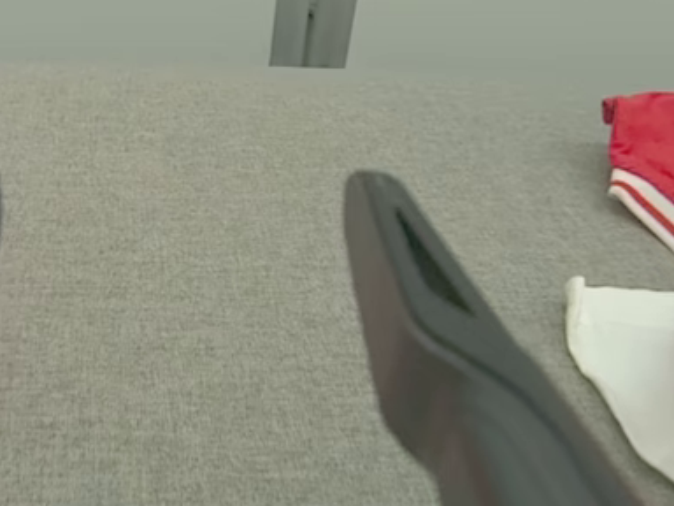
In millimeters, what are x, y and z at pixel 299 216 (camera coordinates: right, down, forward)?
(-16, -15, 368)

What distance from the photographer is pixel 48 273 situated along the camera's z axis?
1.021 feet

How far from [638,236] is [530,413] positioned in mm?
335

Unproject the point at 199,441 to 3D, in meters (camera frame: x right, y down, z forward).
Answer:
(-0.042, 0.057, 0.265)

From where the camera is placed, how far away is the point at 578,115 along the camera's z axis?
502 mm

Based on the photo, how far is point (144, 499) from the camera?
24.7cm

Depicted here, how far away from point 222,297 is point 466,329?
0.781 ft

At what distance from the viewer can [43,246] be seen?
0.32m

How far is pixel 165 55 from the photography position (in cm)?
80.4

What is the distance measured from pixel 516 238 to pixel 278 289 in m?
0.11

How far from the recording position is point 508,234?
1.251 feet

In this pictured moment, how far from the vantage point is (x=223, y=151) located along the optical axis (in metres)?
0.41

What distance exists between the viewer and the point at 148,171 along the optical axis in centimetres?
37.9

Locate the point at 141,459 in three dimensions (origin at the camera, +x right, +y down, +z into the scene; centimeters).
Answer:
(-5.8, 6.1, 25.6)

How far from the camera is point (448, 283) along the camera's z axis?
0.09m

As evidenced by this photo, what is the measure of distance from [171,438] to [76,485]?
1.28 inches
